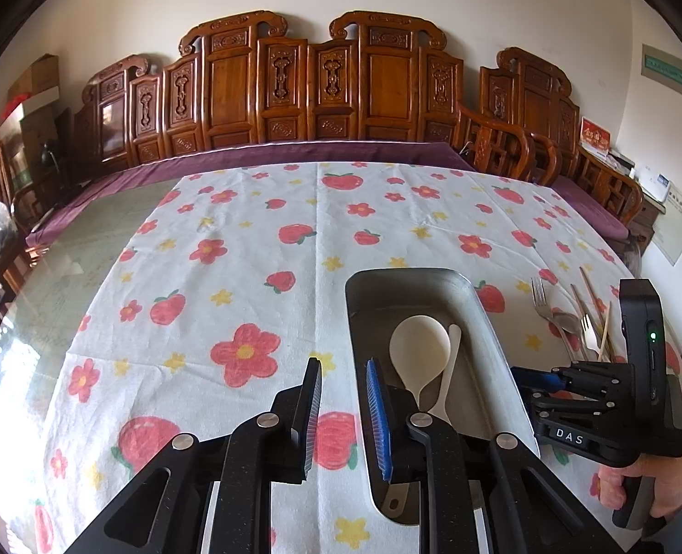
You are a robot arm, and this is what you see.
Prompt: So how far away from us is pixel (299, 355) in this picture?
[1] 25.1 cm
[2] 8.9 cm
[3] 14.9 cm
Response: [1]

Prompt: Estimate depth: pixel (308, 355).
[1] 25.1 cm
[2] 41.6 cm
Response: [1]

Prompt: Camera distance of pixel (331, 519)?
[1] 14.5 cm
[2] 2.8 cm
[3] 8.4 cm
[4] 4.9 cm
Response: [1]

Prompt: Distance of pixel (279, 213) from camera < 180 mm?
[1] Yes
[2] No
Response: [2]

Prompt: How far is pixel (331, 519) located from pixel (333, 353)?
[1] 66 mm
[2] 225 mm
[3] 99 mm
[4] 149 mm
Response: [4]

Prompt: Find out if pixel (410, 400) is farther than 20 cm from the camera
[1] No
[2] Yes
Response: [1]

